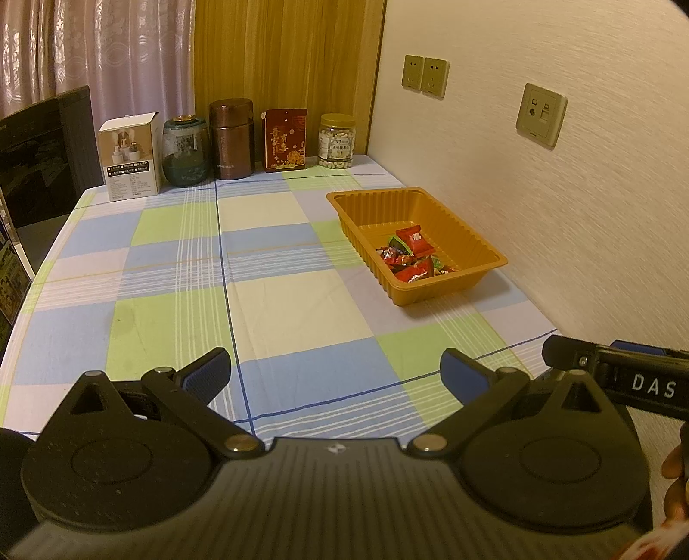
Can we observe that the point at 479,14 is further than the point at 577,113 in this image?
Yes

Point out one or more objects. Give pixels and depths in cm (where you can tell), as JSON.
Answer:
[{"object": "red packet", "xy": [285, 140], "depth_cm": 74.6}, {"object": "dark glass jar", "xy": [185, 151]}, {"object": "white box", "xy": [129, 157], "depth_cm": 58.5}, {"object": "black chair", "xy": [39, 160]}, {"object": "brown canister", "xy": [231, 138], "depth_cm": 68.8}, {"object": "orange plastic tray", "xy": [487, 259], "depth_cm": 47.7}]

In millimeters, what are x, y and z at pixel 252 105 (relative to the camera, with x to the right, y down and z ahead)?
(-201, -405, 686)

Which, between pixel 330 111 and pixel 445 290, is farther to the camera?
pixel 330 111

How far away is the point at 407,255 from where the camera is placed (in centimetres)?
49.7

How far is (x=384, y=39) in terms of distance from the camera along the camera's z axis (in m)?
0.72

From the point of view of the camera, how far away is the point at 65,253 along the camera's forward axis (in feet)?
1.54

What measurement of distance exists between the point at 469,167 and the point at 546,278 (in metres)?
0.26

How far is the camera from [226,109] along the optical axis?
2.117ft

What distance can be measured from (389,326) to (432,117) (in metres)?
0.49

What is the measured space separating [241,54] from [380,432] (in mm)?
835

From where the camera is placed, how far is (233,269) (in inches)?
19.17

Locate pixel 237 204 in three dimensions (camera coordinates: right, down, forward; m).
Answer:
(-0.207, -0.146, 0.654)

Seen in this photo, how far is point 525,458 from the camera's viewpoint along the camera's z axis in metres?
0.05

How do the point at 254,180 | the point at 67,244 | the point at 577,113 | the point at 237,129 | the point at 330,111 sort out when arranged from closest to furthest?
the point at 577,113 < the point at 67,244 < the point at 237,129 < the point at 254,180 < the point at 330,111

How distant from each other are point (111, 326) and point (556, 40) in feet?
2.55

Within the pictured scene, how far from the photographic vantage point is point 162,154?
65.9 centimetres

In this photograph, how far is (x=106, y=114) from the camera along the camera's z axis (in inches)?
45.71
